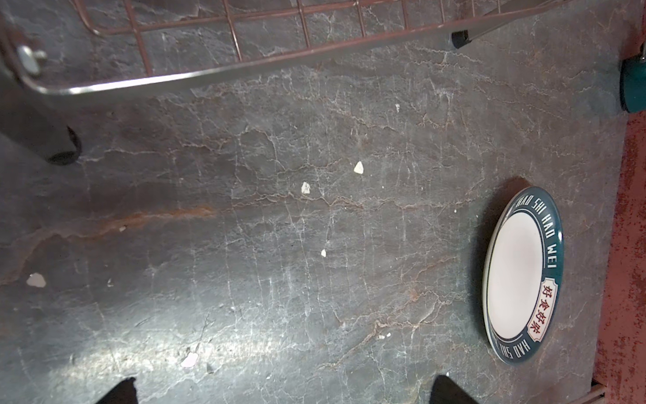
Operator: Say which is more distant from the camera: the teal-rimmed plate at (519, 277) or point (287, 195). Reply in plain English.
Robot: In this photo, of the teal-rimmed plate at (519, 277) and point (287, 195), the more distant one is the teal-rimmed plate at (519, 277).
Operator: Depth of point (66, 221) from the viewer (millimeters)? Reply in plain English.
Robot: The distance between the lens and point (66, 221) is 116 mm.
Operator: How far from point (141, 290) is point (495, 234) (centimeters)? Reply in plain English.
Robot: The segment joining point (495, 234) and point (141, 290) has a length of 30.2 cm.
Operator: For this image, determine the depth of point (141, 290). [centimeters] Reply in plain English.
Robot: The estimated depth of point (141, 290) from the camera is 13.4 cm.
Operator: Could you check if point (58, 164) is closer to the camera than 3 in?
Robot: No
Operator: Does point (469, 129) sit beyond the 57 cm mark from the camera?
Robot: No
